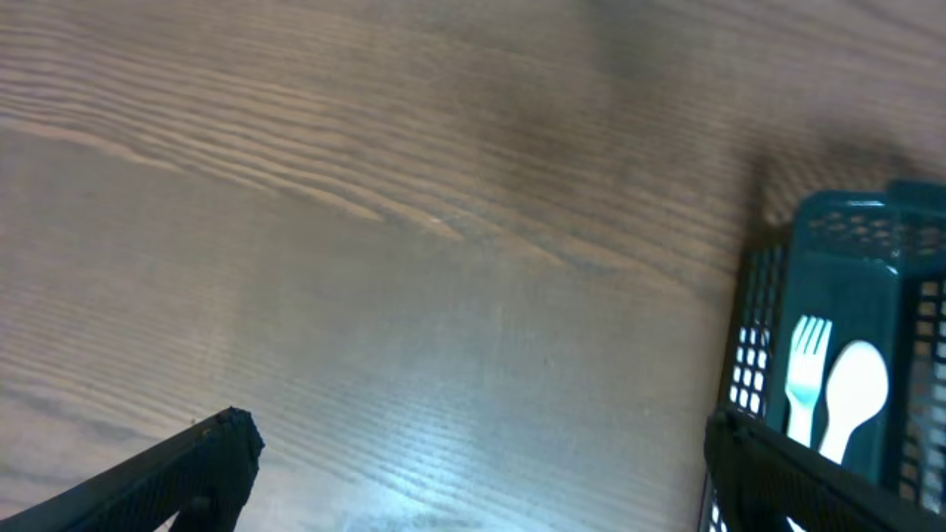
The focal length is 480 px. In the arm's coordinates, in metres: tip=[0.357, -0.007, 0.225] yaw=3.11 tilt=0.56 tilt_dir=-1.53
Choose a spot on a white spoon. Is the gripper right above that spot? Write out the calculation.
White spoon: at (859, 386)
Where the gripper would land: (491, 352)
Error right in the image: about 0.238 m
Error up in the image: about -0.019 m
Image right, in the arm's axes = (cos(yaw), sin(yaw)) = (cos(3.11), sin(3.11)) = (-1.000, 0.032)
Image up, in the arm's axes = (-sin(yaw), cos(yaw)) = (-0.032, -1.000)
Move = error right * image right + error up * image up = 0.238 * (-1.000, 0.032) + (-0.019) * (-0.032, -1.000) = (-0.237, 0.027) m
Goal = tip + move = (0.357, -0.007) + (-0.237, 0.027) = (0.120, 0.020) m
Distance to move = sqrt((-0.237)^2 + 0.027^2) = 0.239 m
Lined up (within 0.02 m)? 0.239 >= 0.02, so no
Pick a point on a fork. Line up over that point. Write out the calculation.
Fork: at (813, 330)
Where the gripper would land: (491, 352)
Error right in the image: about 0.213 m
Error up in the image: about 0.017 m
Image right, in the arm's axes = (cos(yaw), sin(yaw)) = (cos(3.11), sin(3.11)) = (-1.000, 0.032)
Image up, in the arm's axes = (-sin(yaw), cos(yaw)) = (-0.032, -1.000)
Move = error right * image right + error up * image up = 0.213 * (-1.000, 0.032) + 0.017 * (-0.032, -1.000) = (-0.214, -0.010) m
Goal = tip + move = (0.357, -0.007) + (-0.214, -0.010) = (0.143, -0.017) m
Distance to move = sqrt((-0.214)^2 + (-0.010)^2) = 0.214 m
Lined up before moving (within 0.02 m)? 0.214 >= 0.02, so no
